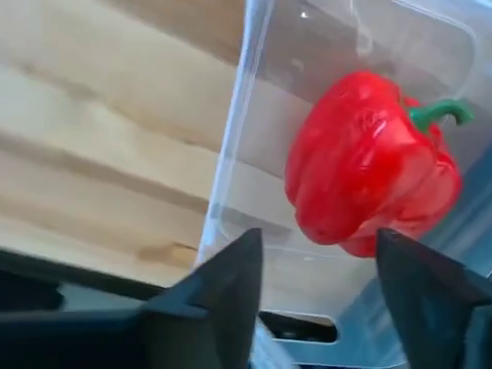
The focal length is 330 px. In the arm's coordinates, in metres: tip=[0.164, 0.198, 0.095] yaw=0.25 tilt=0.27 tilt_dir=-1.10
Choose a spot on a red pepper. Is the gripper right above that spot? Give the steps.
Red pepper: at (373, 177)
Where the gripper would land: (316, 187)
Error right in the image ≈ 0.020 m
Error up in the image ≈ 0.009 m
Image right, in the arm's axes = (cos(yaw), sin(yaw)) = (cos(0.25), sin(0.25)) = (0.969, 0.247)
Image up, in the arm's axes = (-sin(yaw), cos(yaw)) = (-0.247, 0.969)
Move = error right × image right + error up × image up = 0.020 × (0.969, 0.247) + 0.009 × (-0.247, 0.969) = (0.017, 0.014) m
Target = tip + move = (0.164, 0.198) + (0.017, 0.014) = (0.181, 0.212) m
Distance to move = √(0.017² + 0.014²) = 0.022 m
Lined up (within 0.02 m)? 0.022 ≥ 0.02, so no
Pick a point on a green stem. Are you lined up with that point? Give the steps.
Green stem: at (459, 112)
Where the gripper would land: (316, 187)
Error right in the image ≈ 0.090 m
Error up in the image ≈ 0.002 m
Image right, in the arm's axes = (cos(yaw), sin(yaw)) = (cos(0.25), sin(0.25)) = (0.969, 0.247)
Image up, in the arm's axes = (-sin(yaw), cos(yaw)) = (-0.247, 0.969)
Move = error right × image right + error up × image up = 0.090 × (0.969, 0.247) + 0.002 × (-0.247, 0.969) = (0.087, 0.024) m
Target = tip + move = (0.164, 0.198) + (0.087, 0.024) = (0.251, 0.222) m
Distance to move = √(0.087² + 0.024²) = 0.090 m
Lined up (within 0.02 m)? 0.090 ≥ 0.02, so no
